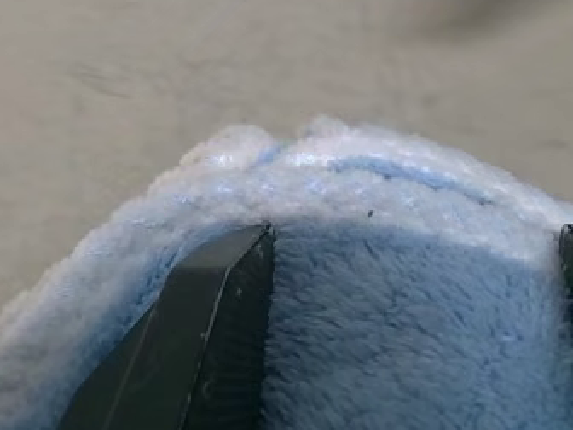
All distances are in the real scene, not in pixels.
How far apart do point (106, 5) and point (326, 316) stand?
16.6 cm

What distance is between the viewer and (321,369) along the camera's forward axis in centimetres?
9.0

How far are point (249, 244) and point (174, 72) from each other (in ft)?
0.372

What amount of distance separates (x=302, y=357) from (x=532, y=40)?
0.407 feet

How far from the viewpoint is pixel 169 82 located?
0.189 m

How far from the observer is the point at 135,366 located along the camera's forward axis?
7.0 cm

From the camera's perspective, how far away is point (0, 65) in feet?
0.692

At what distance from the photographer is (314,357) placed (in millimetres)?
92

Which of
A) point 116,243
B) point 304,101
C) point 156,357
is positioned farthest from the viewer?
point 304,101

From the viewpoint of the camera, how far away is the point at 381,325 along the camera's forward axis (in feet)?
0.303

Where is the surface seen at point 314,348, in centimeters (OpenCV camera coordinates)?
(0.4, 1.8, 9.2)

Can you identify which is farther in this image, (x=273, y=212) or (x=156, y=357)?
(x=273, y=212)

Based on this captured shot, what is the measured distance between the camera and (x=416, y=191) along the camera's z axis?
0.105 m

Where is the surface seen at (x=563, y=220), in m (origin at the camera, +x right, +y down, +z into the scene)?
(0.047, 0.001, 0.110)

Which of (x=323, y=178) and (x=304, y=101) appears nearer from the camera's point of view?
(x=323, y=178)

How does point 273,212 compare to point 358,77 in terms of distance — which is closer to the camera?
point 273,212

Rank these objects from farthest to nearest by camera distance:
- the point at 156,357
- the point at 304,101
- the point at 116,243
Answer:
the point at 304,101 > the point at 116,243 > the point at 156,357

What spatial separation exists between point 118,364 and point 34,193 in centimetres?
10.8

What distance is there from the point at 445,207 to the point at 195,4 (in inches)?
5.50

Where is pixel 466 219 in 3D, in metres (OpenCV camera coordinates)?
(0.028, 0.001, 0.103)

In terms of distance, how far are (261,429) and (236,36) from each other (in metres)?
0.138

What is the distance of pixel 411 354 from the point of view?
8.9 centimetres

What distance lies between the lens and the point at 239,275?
0.083m
